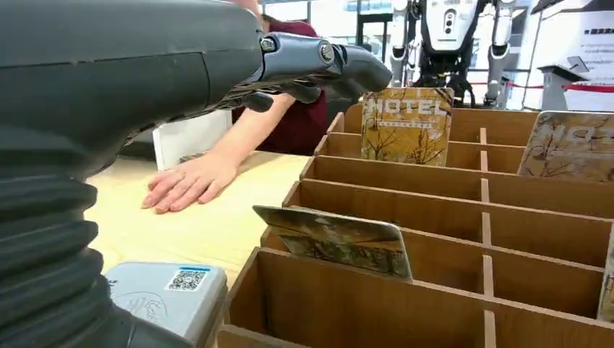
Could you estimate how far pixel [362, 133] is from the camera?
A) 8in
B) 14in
A)
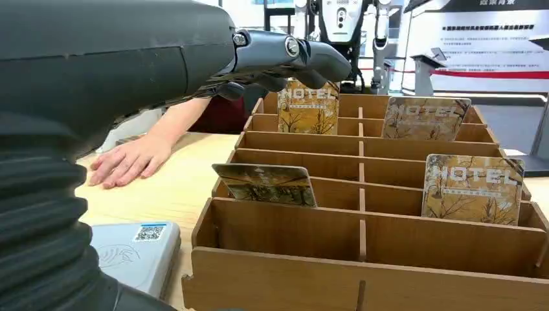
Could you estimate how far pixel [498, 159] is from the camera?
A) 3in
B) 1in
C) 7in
C)
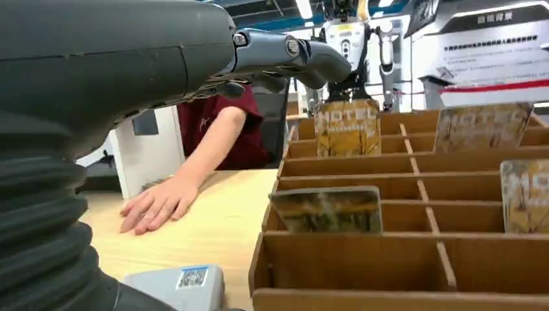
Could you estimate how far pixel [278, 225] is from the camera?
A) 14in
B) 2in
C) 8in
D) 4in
C)
